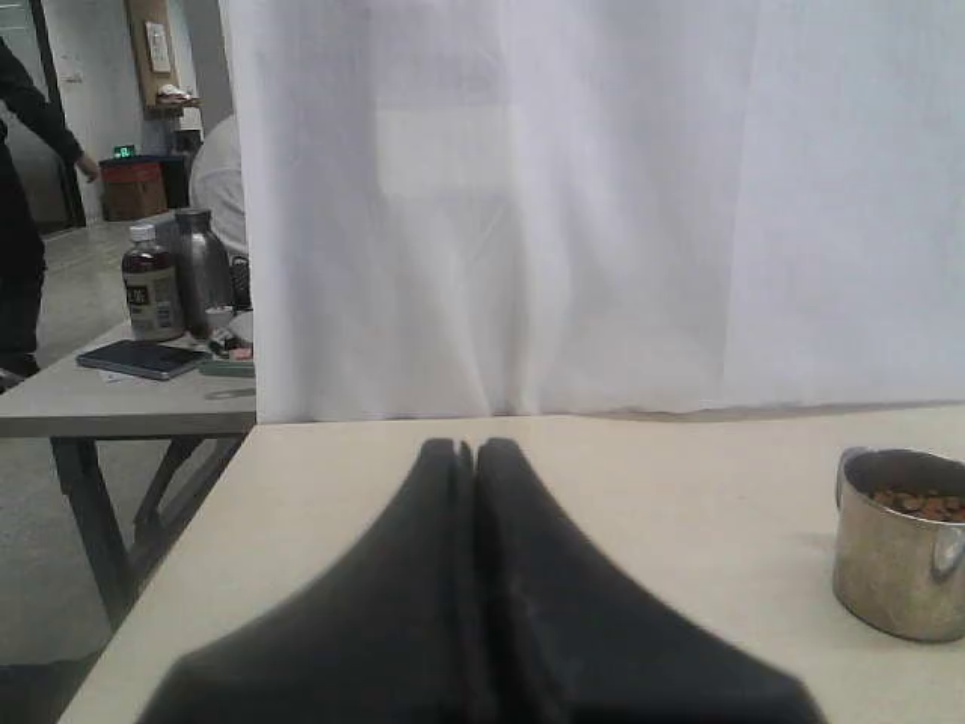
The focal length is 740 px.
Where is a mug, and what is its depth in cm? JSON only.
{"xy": [902, 543], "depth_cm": 40.1}
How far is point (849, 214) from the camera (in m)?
0.646
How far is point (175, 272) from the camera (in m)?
1.017
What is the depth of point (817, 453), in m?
0.625
